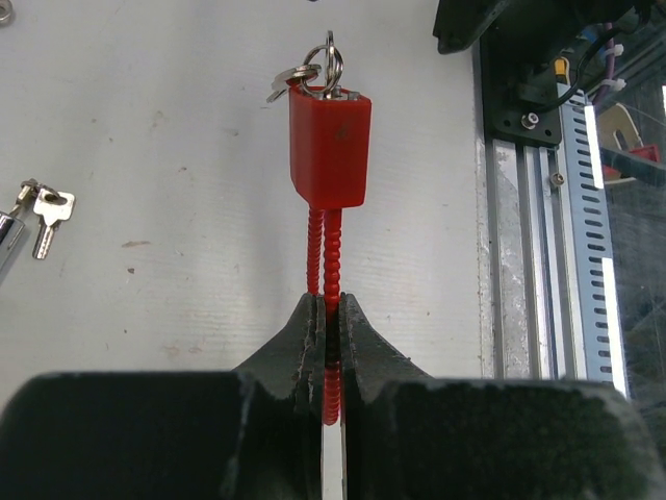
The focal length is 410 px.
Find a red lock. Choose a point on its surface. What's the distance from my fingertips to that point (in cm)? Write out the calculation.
Where the fingertips would meet: at (333, 303), depth ≈ 14.9 cm
Red lock: at (329, 129), depth ≈ 10.9 cm
Ahead = object depth − fingertip depth = 10.9 − 14.9 = -4.0 cm
Right of the fingertips ≈ -0.1 cm
Down from the fingertips ≈ -5.1 cm
Total distance = √(ahead² + right² + down²) = √((-4.0)² + (-0.1)² + (-5.1)²) = 6.5 cm
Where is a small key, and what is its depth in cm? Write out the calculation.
Position in the image: (54, 208)
Edges: (45, 257), (55, 196)
Apparent size = √((55 − 45)² + (257 − 196)²) = 62 px
Physical size ≈ 3.6 cm
Distance = focal length × physical size ÷ apparent size = 410 × 3.6 ÷ 62 = 23.8 cm
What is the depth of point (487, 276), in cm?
30.3
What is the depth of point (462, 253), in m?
0.299
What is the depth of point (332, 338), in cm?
10.0
